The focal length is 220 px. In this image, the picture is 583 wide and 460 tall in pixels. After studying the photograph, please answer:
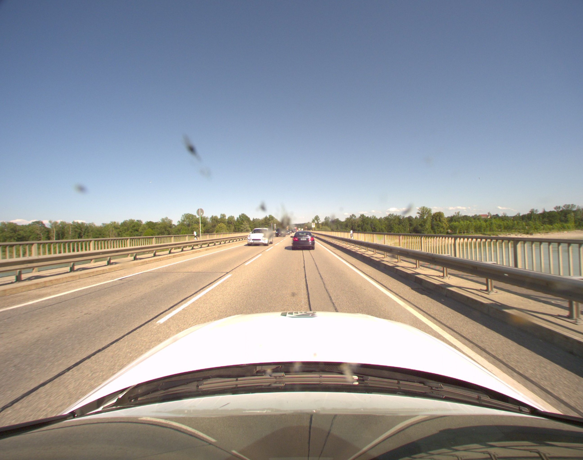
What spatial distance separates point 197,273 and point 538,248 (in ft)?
29.6

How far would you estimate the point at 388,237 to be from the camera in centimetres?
1209

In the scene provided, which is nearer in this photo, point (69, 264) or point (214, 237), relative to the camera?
point (69, 264)

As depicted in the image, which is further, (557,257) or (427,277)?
(427,277)

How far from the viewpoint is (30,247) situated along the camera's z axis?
6.94 m

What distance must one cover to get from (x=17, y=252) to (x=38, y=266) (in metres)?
1.69

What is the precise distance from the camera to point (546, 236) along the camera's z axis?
4294 millimetres

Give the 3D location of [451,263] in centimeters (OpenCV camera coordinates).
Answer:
(359, 78, 504)

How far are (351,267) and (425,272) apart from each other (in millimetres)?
2537

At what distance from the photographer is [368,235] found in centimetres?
1559

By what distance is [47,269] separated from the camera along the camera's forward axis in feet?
24.5

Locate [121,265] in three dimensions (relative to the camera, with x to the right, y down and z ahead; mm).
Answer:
(-6844, 1411, 8556)

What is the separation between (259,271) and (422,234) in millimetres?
6554

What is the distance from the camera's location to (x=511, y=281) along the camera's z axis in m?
3.52

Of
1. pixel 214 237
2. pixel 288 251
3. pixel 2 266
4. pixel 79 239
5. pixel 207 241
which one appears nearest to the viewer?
pixel 2 266

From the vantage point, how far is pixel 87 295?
508cm

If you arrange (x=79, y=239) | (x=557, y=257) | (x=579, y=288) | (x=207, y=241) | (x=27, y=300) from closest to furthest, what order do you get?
1. (x=579, y=288)
2. (x=557, y=257)
3. (x=27, y=300)
4. (x=79, y=239)
5. (x=207, y=241)

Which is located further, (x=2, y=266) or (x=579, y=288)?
(x=2, y=266)

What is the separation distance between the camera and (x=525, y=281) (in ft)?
11.0

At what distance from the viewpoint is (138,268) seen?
8538 mm

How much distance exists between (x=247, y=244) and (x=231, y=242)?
6.69ft

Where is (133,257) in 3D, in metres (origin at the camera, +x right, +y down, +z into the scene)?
(-8.14, 1.42, 10.98)

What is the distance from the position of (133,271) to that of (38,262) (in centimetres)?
233
